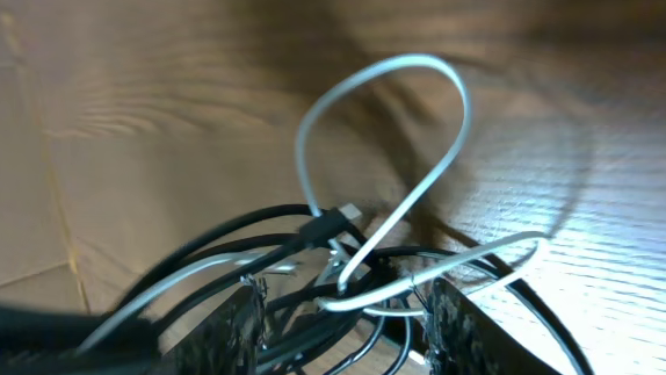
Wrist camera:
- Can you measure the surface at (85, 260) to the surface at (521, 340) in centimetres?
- Approximately 75.7 centimeters
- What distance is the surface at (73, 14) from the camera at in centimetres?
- Approximately 43.6 centimeters
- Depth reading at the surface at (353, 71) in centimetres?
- Approximately 19.2 centimeters
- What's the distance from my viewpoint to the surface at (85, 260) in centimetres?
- Approximately 69.2 centimeters
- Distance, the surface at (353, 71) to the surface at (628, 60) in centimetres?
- Approximately 11.3 centimeters
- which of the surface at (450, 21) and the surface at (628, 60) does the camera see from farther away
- The surface at (450, 21)
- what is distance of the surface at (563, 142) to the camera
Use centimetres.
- Approximately 13.7 centimeters
